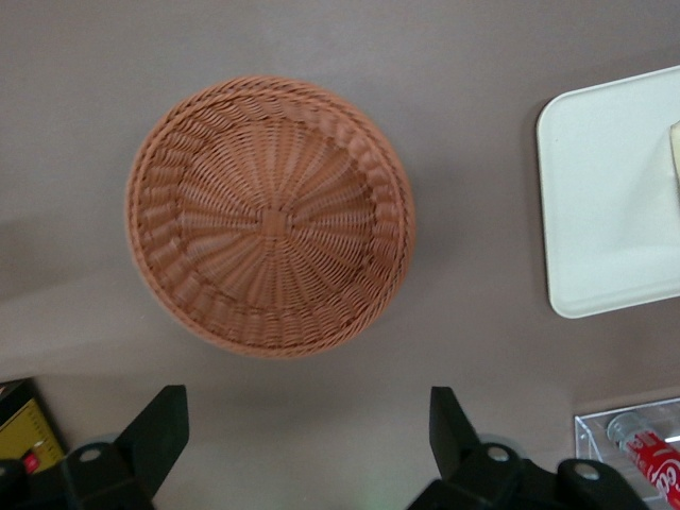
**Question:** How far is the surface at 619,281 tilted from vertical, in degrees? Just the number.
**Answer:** 90

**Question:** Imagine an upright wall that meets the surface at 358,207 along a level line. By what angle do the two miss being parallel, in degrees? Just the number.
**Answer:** 84

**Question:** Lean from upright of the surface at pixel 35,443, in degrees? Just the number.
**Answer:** 2

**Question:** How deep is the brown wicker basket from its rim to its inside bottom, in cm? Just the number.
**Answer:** 4.8

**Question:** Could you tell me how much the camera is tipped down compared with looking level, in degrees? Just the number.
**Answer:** 72

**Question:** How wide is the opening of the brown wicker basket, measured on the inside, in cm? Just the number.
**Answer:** 27.1

